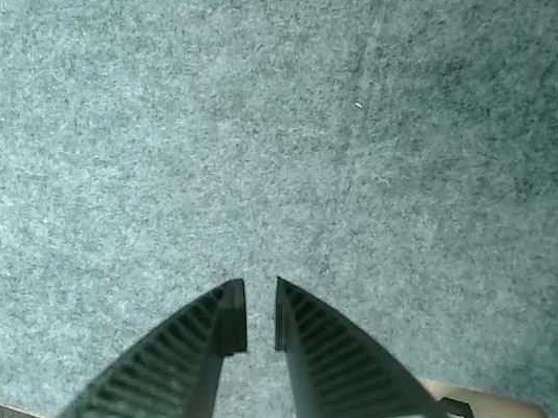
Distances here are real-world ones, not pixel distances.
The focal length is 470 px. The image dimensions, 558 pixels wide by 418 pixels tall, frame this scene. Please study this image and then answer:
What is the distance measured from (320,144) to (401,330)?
0.103m

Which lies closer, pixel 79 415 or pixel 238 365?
pixel 79 415

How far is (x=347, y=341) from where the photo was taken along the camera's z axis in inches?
4.27

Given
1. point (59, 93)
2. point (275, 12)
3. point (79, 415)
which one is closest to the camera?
point (79, 415)

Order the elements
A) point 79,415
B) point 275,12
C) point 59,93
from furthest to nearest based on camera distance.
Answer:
point 59,93
point 275,12
point 79,415

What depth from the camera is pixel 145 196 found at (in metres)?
0.252

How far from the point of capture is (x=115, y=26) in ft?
0.780

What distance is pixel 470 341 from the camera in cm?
23.6

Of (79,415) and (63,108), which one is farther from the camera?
(63,108)

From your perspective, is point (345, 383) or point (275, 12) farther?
point (275, 12)

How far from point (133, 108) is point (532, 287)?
217 mm

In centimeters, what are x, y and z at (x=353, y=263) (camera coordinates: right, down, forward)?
(3.8, 2.8, 24.1)

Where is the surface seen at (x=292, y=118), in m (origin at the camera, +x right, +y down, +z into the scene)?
(0.006, -0.045, 0.234)

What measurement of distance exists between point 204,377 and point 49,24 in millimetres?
218

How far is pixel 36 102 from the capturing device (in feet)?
0.824

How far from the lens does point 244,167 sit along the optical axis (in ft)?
0.792

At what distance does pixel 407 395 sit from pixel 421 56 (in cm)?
17.4

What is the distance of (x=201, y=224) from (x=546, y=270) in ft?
0.563

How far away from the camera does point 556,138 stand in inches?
8.61

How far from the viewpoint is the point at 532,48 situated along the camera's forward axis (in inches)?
8.40

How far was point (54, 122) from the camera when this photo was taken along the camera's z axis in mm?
252

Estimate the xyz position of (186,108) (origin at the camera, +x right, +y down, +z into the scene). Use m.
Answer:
(-0.047, -0.051, 0.240)

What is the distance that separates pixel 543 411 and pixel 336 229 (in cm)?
13.3
